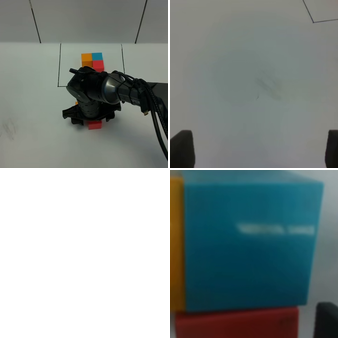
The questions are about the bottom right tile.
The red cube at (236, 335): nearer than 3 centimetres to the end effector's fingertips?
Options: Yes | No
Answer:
Yes
